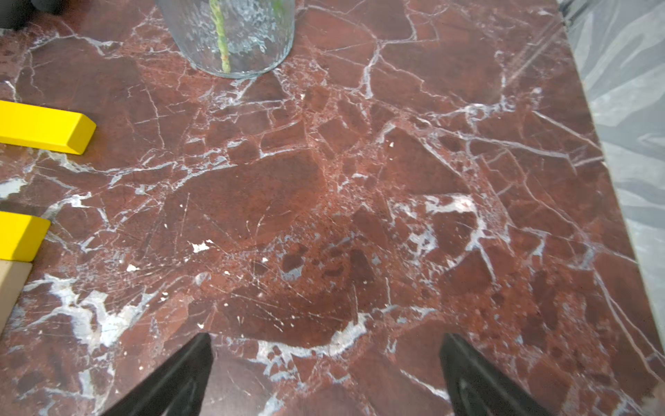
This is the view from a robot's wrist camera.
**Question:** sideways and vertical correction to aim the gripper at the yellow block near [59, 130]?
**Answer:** Before approaching the yellow block near [59, 130], the arm must first move 218 mm to the left and 56 mm up.

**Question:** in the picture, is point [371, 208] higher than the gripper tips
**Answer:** Yes.

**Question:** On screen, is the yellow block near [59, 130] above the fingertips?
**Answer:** Yes.

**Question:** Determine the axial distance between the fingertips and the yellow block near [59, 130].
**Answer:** The gripper's remaining advance to be level with the yellow block near [59, 130] is 131 mm.

